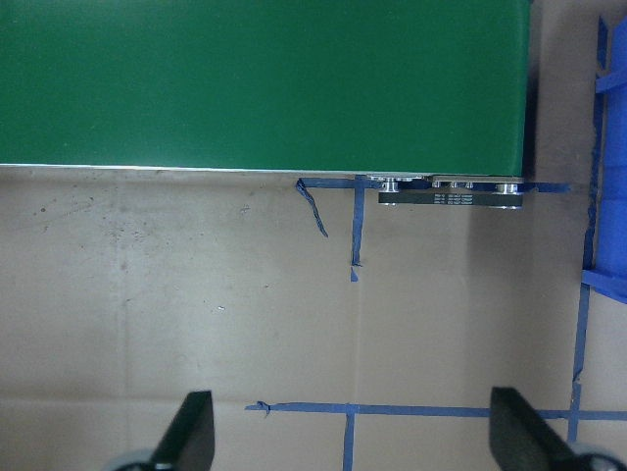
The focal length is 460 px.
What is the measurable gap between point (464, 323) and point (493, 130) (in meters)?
0.201

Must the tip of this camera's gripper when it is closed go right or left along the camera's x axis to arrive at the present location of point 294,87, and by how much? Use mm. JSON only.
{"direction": "left", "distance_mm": 30}

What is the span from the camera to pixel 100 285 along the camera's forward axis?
1.581ft

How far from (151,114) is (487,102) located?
11.44 inches

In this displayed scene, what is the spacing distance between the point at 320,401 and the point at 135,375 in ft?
0.661

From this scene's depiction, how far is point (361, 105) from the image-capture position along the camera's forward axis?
1.291ft

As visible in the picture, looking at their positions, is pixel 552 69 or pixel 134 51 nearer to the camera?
pixel 134 51

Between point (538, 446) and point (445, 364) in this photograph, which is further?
point (445, 364)

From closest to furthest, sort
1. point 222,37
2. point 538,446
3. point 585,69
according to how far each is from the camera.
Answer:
point 538,446 → point 222,37 → point 585,69

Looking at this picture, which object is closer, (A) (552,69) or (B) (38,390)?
(A) (552,69)

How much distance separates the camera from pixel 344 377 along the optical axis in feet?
1.596

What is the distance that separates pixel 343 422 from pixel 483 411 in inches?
5.92

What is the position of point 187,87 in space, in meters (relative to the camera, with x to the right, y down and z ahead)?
(-0.111, -0.128, 0.395)

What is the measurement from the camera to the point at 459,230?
1.542 ft

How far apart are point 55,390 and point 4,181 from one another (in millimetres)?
230

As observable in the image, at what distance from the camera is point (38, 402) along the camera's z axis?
1.626ft

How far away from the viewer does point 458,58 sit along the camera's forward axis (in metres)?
0.389

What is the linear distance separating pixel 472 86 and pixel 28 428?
575 mm

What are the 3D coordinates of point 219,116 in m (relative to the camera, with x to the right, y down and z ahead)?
(-0.083, -0.103, 0.396)

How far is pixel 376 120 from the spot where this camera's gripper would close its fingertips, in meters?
0.285

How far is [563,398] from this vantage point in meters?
0.483

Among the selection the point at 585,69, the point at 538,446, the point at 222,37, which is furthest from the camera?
the point at 585,69

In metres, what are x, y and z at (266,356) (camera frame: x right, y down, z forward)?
(-0.052, 0.129, 0.486)

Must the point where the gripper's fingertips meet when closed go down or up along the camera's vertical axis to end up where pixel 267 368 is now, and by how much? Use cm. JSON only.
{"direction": "down", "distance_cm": 8.4}

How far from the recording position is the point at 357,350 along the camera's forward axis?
48.4 cm

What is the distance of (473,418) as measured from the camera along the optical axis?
488 millimetres

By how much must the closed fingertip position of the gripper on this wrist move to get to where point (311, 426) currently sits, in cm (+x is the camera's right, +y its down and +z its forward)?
(-1.7, 14.8, 33.2)
